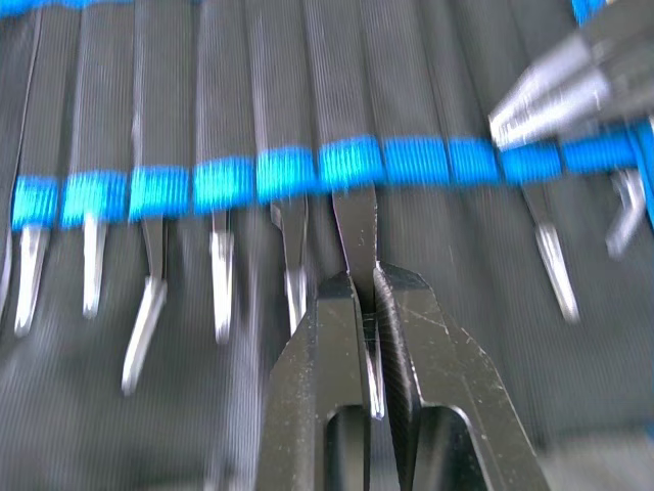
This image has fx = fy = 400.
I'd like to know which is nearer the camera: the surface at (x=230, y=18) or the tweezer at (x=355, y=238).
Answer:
The nearer one is the tweezer at (x=355, y=238).
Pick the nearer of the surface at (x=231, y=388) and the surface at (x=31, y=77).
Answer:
I'd say the surface at (x=231, y=388).
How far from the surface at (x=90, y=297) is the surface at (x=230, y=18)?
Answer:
Straight line: 97 mm.
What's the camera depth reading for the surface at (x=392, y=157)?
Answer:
I'd estimate 115 mm.
